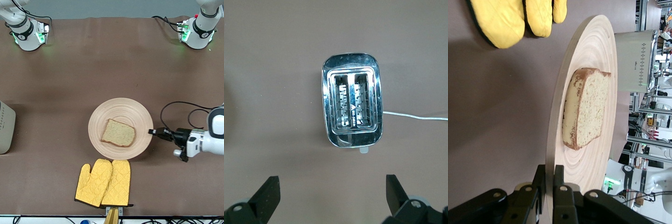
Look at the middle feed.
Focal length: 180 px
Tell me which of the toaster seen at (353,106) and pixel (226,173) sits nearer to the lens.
That's the toaster seen at (353,106).
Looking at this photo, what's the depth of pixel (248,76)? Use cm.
I'd say 65.1cm.
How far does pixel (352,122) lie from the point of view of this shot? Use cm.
I'd say 47.3cm.
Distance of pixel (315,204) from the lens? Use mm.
That's 677mm.
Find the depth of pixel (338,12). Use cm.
Its depth is about 62.4cm.
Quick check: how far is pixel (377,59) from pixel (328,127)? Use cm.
Around 32.1cm.
